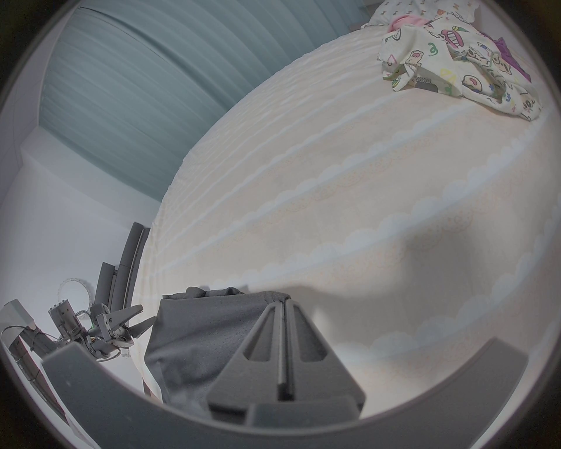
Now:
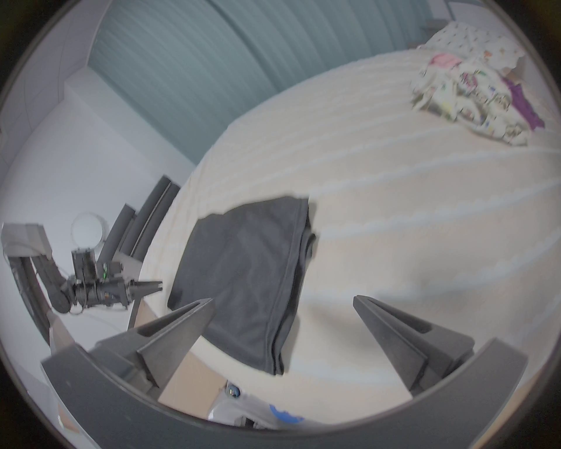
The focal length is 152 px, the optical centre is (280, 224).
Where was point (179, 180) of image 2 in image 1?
[152, 224]
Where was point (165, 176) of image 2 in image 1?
[136, 223]
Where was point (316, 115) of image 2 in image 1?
[263, 129]
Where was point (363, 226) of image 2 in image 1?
[365, 355]
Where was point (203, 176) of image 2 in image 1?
[161, 229]
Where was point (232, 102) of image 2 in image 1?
[185, 132]
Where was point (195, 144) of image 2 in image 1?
[159, 183]
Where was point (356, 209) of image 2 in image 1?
[350, 321]
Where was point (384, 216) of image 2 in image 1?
[404, 331]
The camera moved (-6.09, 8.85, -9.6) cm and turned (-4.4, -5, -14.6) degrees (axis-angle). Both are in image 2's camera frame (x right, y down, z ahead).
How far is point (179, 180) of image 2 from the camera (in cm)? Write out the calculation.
Same point in image 1: (152, 224)
Lens distortion: too large to triangulate
Depth ~ 195.3 cm
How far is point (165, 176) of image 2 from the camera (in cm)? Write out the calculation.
Same point in image 1: (136, 223)
Lens distortion: too large to triangulate
Depth ~ 178.4 cm
